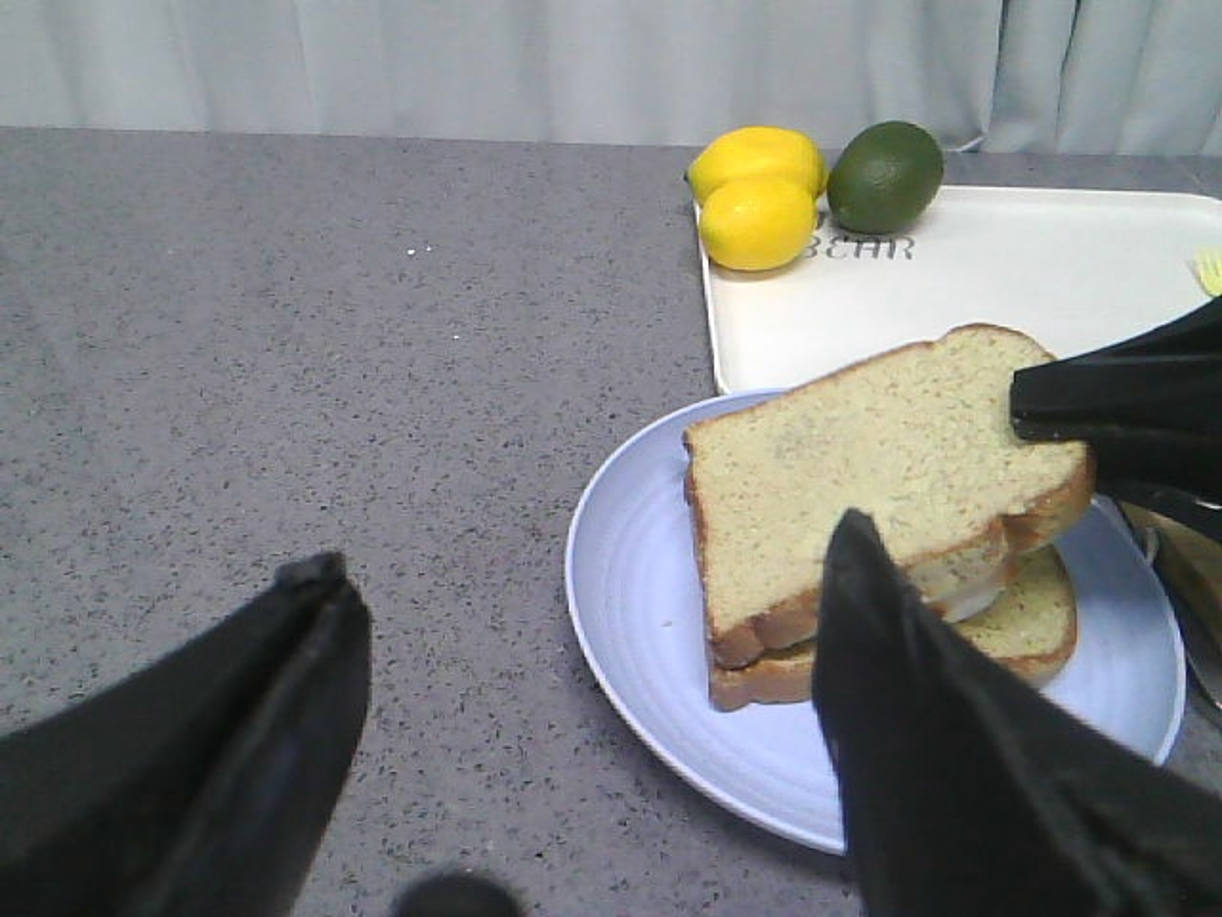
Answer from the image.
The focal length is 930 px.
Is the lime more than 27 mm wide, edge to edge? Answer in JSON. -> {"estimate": true}
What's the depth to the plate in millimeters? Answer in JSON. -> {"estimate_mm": 382}
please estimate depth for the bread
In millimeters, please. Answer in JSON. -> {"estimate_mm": 340}
